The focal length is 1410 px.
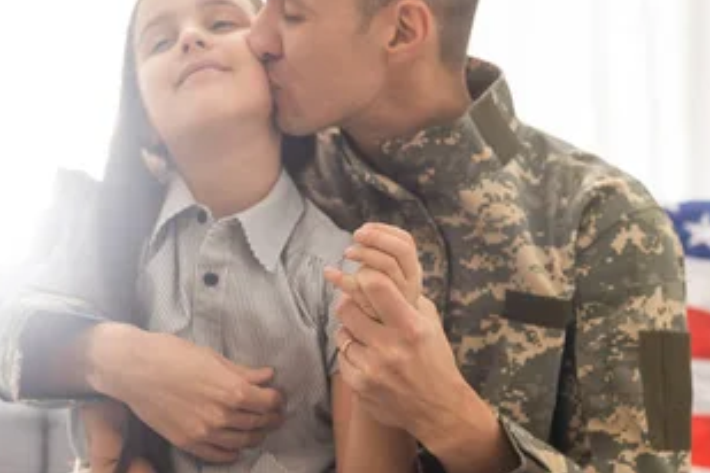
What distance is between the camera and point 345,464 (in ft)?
3.97

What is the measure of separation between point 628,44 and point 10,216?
1.16 metres

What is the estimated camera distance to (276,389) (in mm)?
1278

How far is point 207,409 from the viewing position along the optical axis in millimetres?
1206

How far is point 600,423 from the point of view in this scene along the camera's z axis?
1293mm

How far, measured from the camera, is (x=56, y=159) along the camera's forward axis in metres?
2.46

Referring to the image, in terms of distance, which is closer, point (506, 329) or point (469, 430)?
point (469, 430)

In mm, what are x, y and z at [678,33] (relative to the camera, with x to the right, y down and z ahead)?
(584, -366, 2637)

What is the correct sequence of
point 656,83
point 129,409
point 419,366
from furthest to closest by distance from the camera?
point 656,83 → point 129,409 → point 419,366

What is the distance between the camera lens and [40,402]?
130cm

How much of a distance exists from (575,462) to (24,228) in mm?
1364

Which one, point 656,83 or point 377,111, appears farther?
point 656,83

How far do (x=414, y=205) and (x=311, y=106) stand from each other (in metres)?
0.14

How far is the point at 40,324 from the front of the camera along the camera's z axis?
4.29ft

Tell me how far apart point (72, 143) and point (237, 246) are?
3.93 ft

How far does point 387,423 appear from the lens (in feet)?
3.75

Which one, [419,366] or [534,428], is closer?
[419,366]

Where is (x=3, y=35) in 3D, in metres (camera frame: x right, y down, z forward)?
(-0.62, -0.36, 2.48)

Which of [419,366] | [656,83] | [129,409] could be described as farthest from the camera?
[656,83]

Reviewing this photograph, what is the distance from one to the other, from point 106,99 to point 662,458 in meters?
1.47

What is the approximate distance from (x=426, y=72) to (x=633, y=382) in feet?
1.13

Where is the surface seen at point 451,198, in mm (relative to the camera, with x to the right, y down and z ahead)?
(89, -35, 1332)

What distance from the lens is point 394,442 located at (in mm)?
1177
